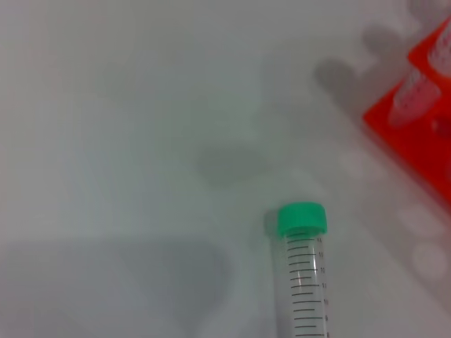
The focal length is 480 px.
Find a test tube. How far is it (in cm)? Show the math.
Position in the image: (303, 302)
Endpoints: (275, 290), (326, 288)
Size in pixels = sqrt((326 - 275)^2 + (290 - 288)^2) = 51 px
Real size ≈ 2.2 cm
Distance from the camera = focal length * real size / size in pixels = 480 * 2.2 / 51 = 20.7 cm
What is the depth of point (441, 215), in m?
0.229
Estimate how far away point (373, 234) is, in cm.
22.2
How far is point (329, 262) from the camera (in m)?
0.215
